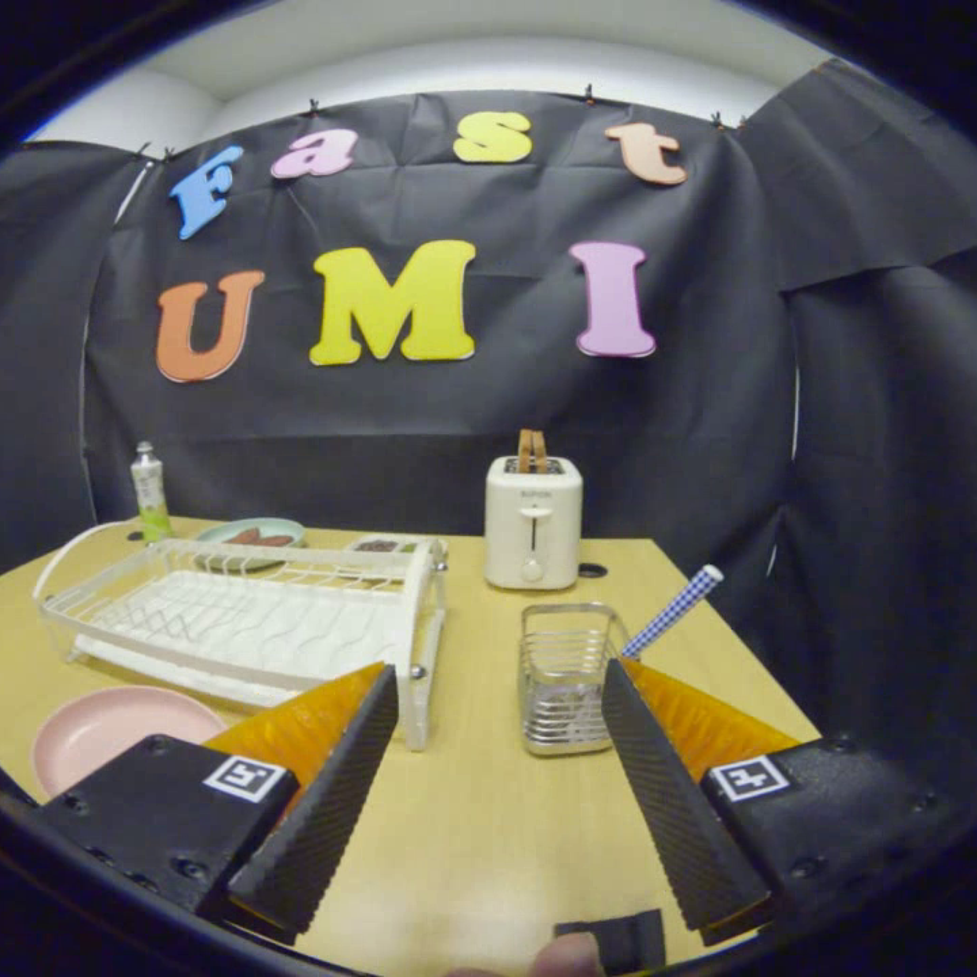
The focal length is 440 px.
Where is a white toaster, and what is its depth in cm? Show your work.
Pixel: (533, 523)
Endpoints: (484, 521), (579, 524)
Apparent span = sqrt((579 - 484)**2 + (524 - 521)**2) = 95 px
Actual span ~ 11.3 cm
Depth = focal length * actual span / apparent span = 440 * 11.3 / 95 = 52.3 cm
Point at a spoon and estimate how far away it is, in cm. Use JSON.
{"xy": [672, 611], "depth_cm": 22.3}
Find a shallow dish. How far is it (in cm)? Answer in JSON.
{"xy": [251, 533], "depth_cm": 68.4}
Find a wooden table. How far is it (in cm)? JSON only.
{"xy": [464, 816], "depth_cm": 19.5}
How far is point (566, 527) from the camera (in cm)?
51.3
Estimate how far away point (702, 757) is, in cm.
7.9
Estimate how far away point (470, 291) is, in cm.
76.9
